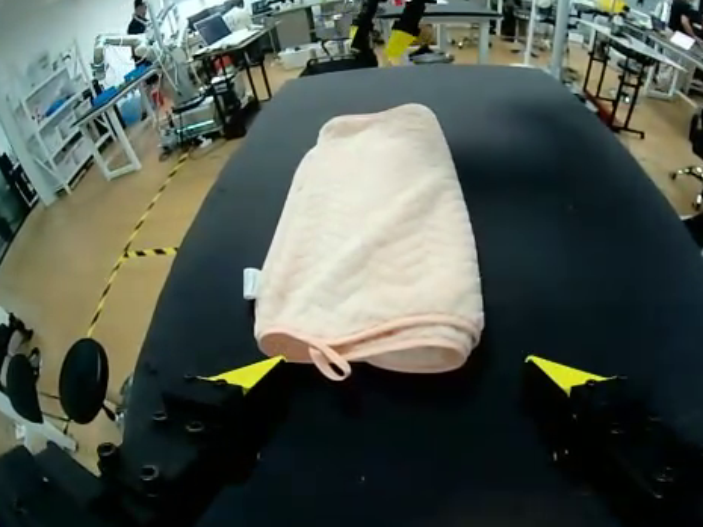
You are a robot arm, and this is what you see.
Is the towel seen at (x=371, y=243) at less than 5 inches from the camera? No
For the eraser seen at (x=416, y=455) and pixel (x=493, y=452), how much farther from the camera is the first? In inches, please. There isn't an eraser in this view.
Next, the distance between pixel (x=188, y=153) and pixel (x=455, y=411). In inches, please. About 97.4 inches
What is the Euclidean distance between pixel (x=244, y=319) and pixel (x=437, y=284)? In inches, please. About 7.2 inches
